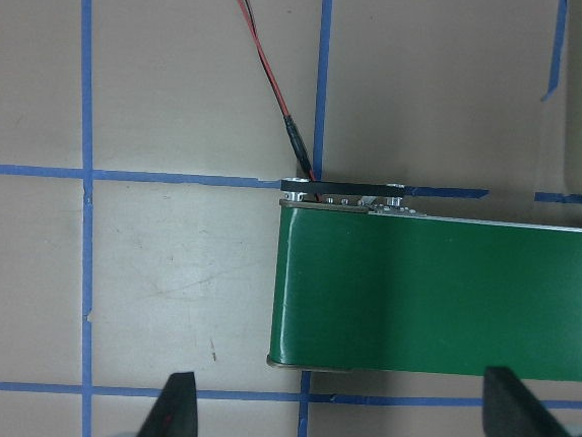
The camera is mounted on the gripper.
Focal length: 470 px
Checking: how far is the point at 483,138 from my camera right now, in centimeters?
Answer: ~49.7 cm
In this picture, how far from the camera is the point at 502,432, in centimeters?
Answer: ~13.1 cm
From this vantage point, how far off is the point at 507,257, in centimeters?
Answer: ~43.9 cm
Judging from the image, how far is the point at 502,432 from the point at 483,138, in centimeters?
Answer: ~41.9 cm
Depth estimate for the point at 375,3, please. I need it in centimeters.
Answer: ~47.5 cm
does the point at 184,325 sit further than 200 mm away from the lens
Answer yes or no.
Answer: yes
